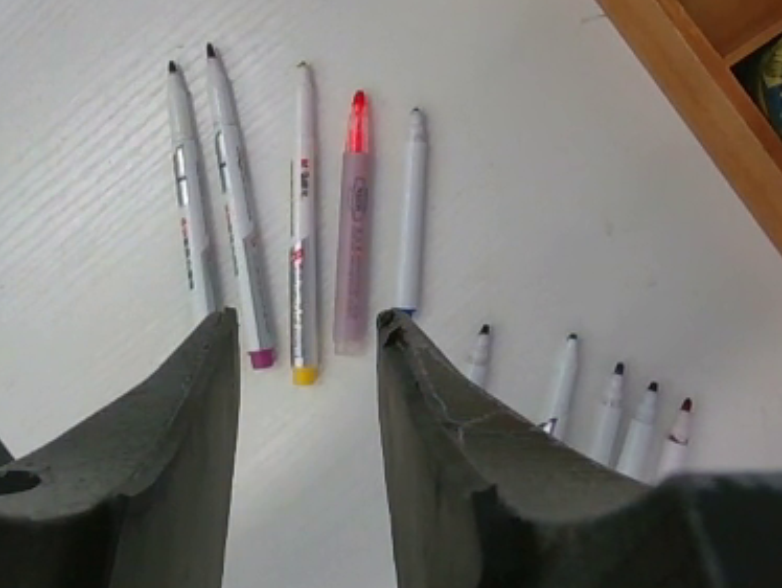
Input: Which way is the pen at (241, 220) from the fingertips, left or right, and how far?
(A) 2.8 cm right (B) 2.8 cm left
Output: (B) 2.8 cm left
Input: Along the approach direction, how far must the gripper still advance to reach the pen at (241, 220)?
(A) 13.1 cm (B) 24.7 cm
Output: (A) 13.1 cm
